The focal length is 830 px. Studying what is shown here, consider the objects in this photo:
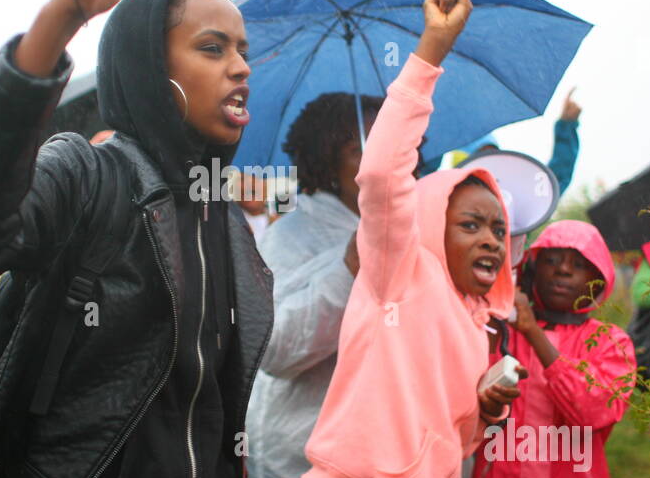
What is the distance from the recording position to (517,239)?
3.46m

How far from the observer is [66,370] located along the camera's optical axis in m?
1.57

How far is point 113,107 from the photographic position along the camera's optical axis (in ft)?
5.75

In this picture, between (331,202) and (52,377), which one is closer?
(52,377)

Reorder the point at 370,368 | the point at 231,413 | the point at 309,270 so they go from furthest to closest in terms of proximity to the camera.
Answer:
the point at 309,270 > the point at 370,368 > the point at 231,413

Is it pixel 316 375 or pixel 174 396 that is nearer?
pixel 174 396

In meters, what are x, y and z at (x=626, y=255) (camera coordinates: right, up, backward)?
(2.27, -0.12, -6.59)

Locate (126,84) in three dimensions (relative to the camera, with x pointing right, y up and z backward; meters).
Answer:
(-0.42, 0.33, -1.72)

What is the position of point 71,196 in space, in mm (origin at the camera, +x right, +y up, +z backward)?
(-470, 79, -1510)

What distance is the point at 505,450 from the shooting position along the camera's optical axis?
2890 mm

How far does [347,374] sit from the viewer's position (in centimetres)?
244

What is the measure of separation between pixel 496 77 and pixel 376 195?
52.6 inches

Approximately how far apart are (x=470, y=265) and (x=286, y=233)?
0.76 meters

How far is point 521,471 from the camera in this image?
2.85m

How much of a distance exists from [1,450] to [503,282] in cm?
179

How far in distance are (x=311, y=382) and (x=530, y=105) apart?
4.47 feet

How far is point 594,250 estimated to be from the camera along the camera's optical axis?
3.14m

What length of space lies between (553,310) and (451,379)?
88 centimetres

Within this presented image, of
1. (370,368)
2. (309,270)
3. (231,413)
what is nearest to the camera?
(231,413)

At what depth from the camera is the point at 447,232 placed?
2.68 meters

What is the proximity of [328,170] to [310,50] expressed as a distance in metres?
0.51

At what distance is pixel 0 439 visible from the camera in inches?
60.3
